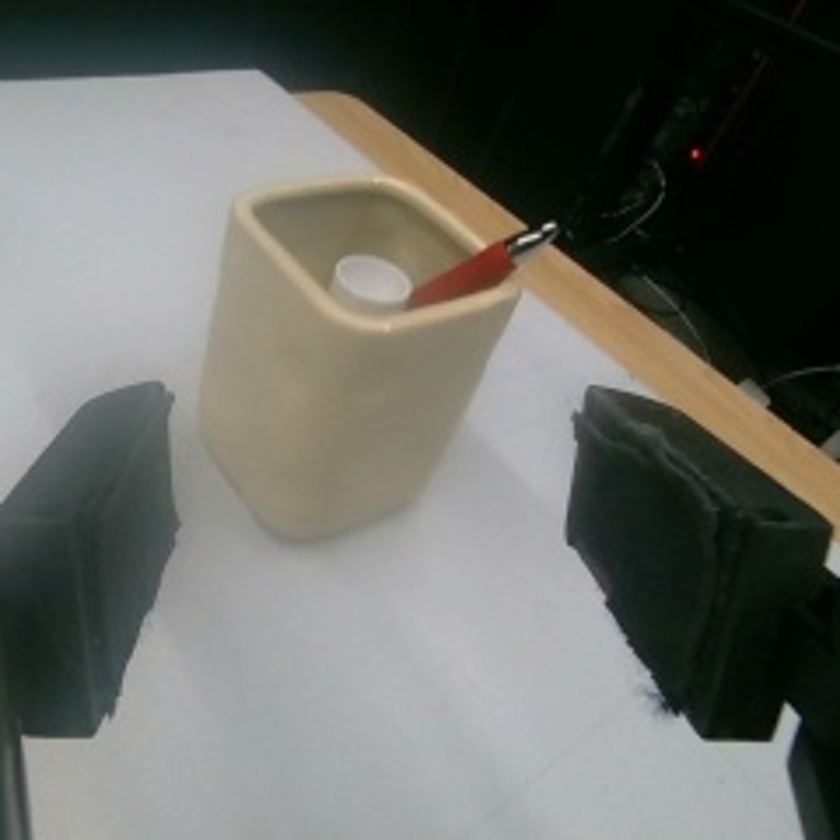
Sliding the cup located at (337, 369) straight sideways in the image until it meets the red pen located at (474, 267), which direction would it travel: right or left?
right
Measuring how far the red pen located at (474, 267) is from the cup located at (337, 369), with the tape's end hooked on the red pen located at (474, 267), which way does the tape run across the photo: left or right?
left
